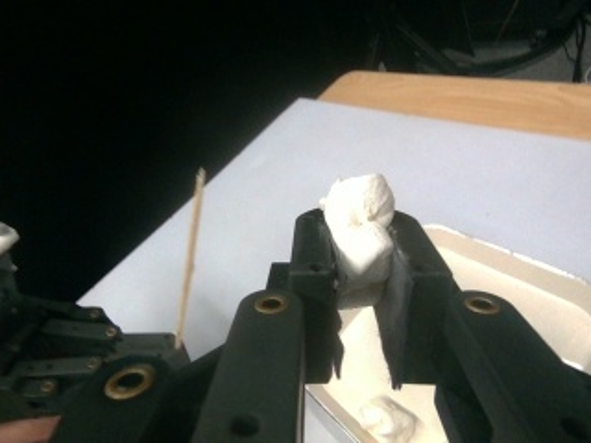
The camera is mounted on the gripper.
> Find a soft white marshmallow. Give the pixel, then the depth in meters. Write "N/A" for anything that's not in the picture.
x=361, y=222, 0.098m
